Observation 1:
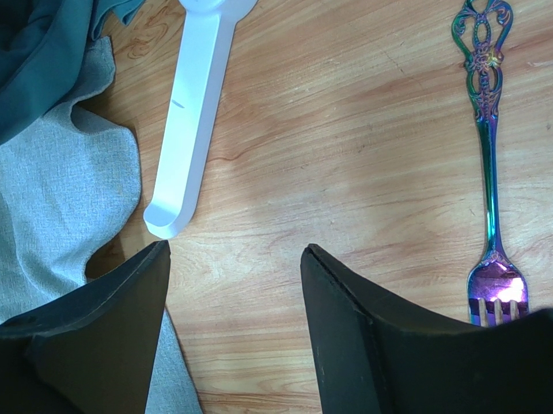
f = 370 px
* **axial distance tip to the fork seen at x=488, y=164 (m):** 0.058
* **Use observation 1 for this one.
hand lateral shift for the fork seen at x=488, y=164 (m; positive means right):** +0.133
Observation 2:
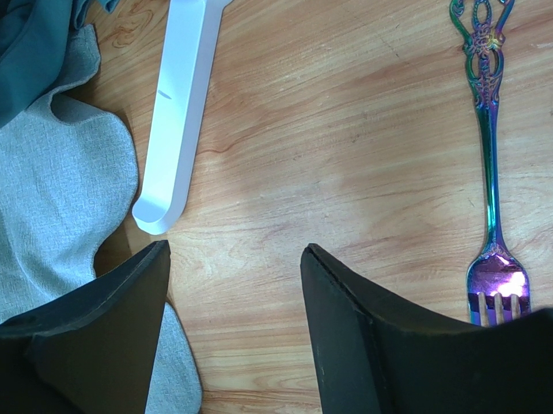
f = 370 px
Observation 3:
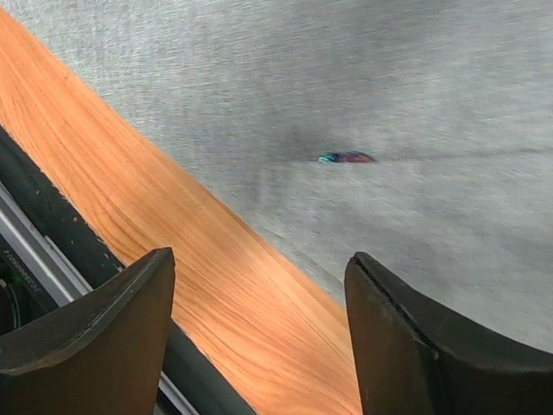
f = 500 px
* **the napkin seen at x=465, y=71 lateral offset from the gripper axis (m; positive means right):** +0.086
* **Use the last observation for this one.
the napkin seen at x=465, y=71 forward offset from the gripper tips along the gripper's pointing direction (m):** 0.090
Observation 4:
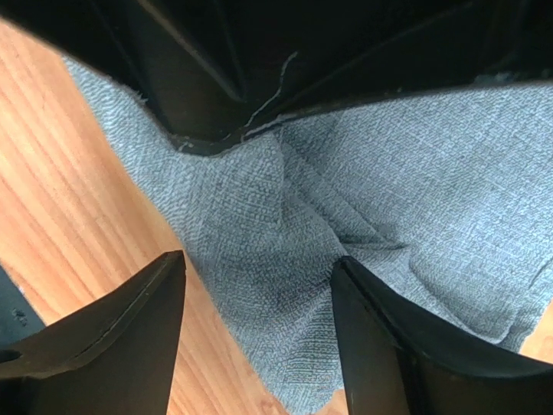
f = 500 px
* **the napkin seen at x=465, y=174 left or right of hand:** right
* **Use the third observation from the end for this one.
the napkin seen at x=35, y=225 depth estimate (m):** 0.386
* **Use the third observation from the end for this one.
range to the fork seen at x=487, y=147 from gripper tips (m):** 0.139
